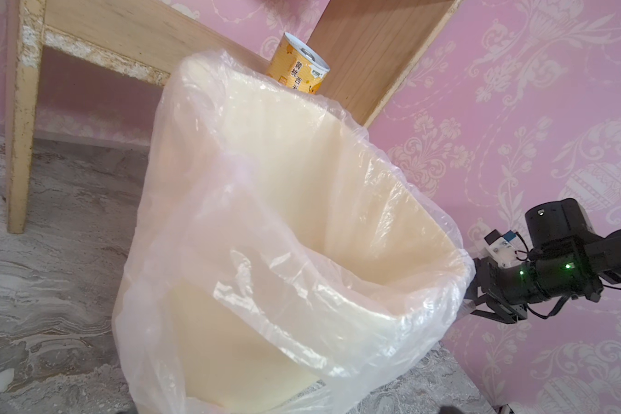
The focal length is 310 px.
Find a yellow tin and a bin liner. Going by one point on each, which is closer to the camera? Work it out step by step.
Yellow tin: pixel (298, 67), depth ≈ 39.4 cm
Bin liner: pixel (298, 272), depth ≈ 12.1 cm
Comparison: 12.1 < 39.4
Closer: bin liner
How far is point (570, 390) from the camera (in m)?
0.627
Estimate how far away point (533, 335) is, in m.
0.660
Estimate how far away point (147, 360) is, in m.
0.164
